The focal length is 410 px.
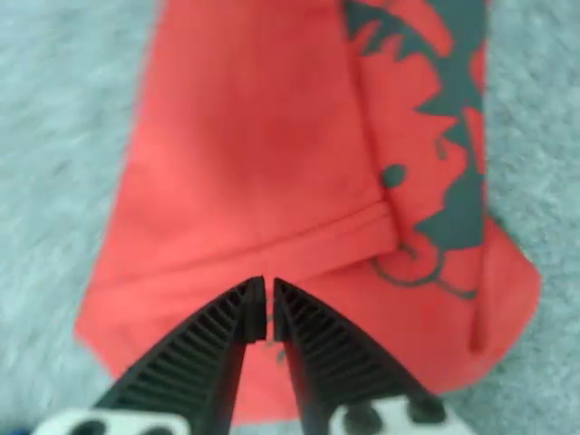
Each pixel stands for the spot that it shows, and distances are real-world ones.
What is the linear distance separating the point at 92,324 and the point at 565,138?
23.3 centimetres

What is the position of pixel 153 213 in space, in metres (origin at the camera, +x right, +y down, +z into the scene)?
(-0.063, -0.002, 0.193)

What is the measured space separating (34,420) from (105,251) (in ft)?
0.336

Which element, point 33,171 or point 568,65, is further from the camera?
point 33,171

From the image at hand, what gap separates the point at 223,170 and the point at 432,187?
9.2 centimetres

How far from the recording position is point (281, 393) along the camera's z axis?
0.196 metres

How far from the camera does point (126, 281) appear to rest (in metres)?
0.198

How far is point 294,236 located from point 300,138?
4.4 centimetres

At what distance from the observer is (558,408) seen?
0.189 m

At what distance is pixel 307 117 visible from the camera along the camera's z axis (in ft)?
0.585

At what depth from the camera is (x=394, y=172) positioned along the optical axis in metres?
0.178

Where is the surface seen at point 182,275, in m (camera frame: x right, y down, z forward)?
(-0.050, 0.027, 0.194)

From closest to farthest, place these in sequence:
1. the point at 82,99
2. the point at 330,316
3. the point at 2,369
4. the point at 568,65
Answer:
the point at 330,316, the point at 568,65, the point at 82,99, the point at 2,369

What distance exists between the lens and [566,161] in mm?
175

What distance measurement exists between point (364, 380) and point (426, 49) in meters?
0.140

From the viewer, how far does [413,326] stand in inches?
7.19

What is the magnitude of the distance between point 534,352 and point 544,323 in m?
0.014

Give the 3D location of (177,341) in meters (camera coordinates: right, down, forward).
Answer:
(-0.027, 0.030, 0.099)

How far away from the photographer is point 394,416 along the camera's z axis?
74mm

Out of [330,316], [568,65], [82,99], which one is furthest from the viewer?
[82,99]

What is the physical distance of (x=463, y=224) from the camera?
175 millimetres

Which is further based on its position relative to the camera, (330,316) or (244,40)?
(244,40)

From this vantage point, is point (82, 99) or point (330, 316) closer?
point (330, 316)
